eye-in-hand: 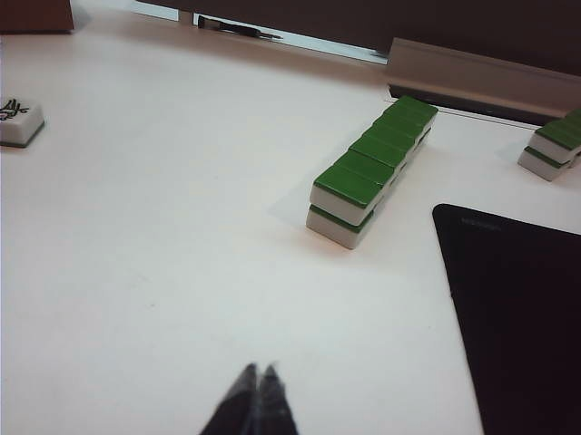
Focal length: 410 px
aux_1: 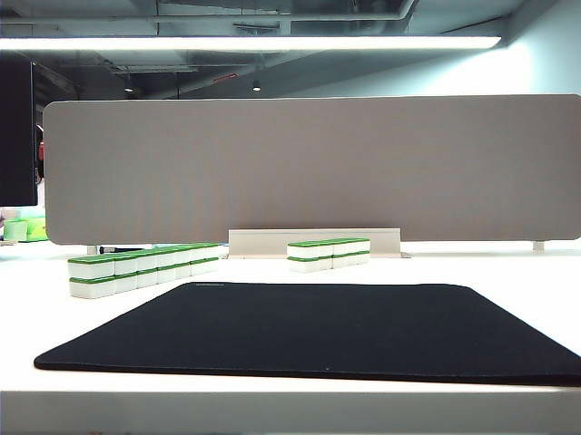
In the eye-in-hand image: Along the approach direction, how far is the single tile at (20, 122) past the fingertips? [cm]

25.6 cm

